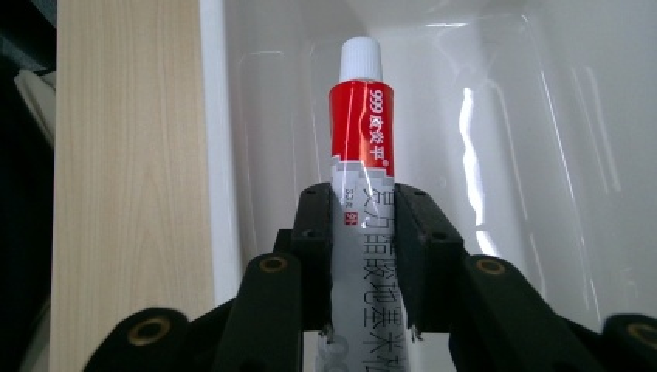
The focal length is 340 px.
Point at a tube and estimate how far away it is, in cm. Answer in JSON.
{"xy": [363, 346], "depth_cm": 7.7}
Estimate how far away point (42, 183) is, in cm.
30.8
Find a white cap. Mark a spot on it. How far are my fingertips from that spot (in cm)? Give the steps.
Where the fingertips would meet: pixel (354, 205), depth ≈ 11.2 cm
White cap: pixel (361, 50), depth ≈ 11.2 cm
Ahead = object depth − fingertip depth = 11.2 − 11.2 = 0.0 cm
Right of the fingertips ≈ 0.2 cm
Down from the fingertips ≈ -5.2 cm
Distance = √(ahead² + right² + down²) = √(0.0² + 0.2² + (-5.2)²) = 5.2 cm
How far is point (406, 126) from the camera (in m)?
0.22
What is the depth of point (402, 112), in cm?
22.2
